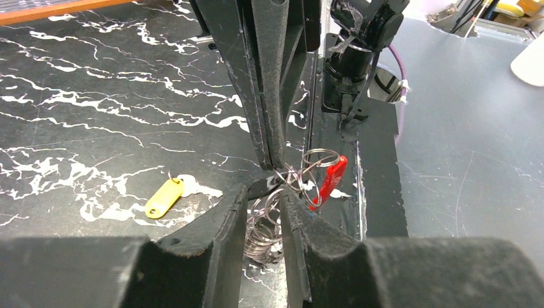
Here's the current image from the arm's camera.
- Checking: how far is the spot at pixel (x=507, y=59) from the spot at pixel (x=468, y=206)? Report lengths in mm. Answer in a sentence.
- The distance from the spot at pixel (x=507, y=59) to the spot at pixel (x=468, y=206) is 427 millimetres.
- How far does the camera sit from the spot at pixel (x=403, y=55)? Report lengths in mm. Answer in a sentence.
- The distance from the camera to the spot at pixel (x=403, y=55) is 520 millimetres.
- Depth check: which is nearer the camera, the spot at pixel (x=363, y=176) or the spot at pixel (x=507, y=59)? Answer in a sentence.
- Of the spot at pixel (x=363, y=176) and the spot at pixel (x=507, y=59), the one in front from the camera's view is the spot at pixel (x=363, y=176).
- Say the depth of the spot at pixel (x=278, y=87). Report lengths in mm. Answer in a sentence.
- The estimated depth of the spot at pixel (x=278, y=87) from the camera is 128 millimetres.
- Looking at this photo, what's the depth of the spot at pixel (x=494, y=162)? Report lengths in mm. Answer in a sentence.
- The spot at pixel (x=494, y=162) sits 396 millimetres from the camera.
